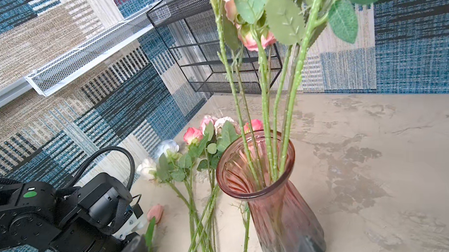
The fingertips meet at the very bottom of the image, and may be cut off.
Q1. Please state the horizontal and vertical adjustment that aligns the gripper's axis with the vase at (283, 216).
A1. To line the gripper up with the vase at (283, 216) in its own frame, it should move 7.8 centimetres to the right and 13.1 centimetres down.

